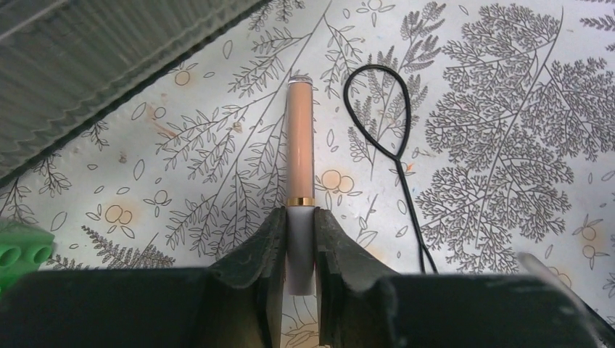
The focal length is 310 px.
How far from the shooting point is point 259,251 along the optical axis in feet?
0.296

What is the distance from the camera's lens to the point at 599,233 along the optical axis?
0.504 ft

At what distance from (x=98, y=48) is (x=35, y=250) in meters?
0.094

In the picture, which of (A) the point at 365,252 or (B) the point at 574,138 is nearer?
(A) the point at 365,252

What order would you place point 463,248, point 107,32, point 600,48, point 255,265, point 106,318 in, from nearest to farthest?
1. point 106,318
2. point 255,265
3. point 107,32
4. point 463,248
5. point 600,48

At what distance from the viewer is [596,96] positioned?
168 millimetres

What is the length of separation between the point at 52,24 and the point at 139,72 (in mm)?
47

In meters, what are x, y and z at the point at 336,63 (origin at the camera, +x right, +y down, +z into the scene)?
(0.015, -0.062, 0.170)

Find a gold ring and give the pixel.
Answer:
(301,202)

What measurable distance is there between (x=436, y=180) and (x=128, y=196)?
0.155m

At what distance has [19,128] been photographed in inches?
5.36

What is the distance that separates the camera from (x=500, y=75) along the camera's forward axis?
0.557 ft

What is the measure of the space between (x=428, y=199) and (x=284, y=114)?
0.086m

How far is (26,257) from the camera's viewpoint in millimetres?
135

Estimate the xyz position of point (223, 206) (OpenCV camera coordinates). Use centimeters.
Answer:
(-4.3, 1.4, 15.4)

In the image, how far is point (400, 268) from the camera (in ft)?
0.492

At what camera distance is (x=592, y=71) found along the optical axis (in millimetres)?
171

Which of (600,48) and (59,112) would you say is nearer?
(59,112)
